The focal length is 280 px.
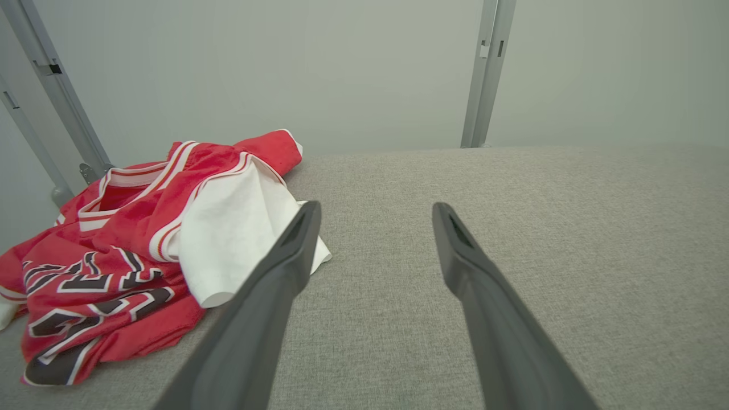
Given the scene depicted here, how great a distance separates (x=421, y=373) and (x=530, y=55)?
76.1 centimetres

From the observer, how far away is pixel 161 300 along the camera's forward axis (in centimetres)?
19.1

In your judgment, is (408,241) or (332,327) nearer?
(332,327)

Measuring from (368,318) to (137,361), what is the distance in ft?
0.531

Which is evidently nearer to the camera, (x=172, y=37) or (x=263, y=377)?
(x=263, y=377)

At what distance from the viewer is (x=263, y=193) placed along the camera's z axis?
257mm

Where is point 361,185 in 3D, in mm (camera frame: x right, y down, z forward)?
(-4, -13, 351)

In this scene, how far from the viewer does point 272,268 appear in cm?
7.4

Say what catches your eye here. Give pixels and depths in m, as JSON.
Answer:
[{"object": "garment", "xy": [142, 245], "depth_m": 0.196}]

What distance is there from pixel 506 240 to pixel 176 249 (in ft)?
0.899

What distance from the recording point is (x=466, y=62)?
65.8cm

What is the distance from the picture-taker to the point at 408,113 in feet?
2.352

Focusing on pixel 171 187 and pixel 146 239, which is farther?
pixel 171 187

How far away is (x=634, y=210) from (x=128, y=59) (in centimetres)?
95.5

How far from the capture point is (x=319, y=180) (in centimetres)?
36.6

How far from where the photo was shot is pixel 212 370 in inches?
2.08

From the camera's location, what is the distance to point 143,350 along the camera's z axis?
17.5 centimetres

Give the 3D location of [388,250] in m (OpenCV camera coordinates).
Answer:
(0.022, 0.051, 0.255)
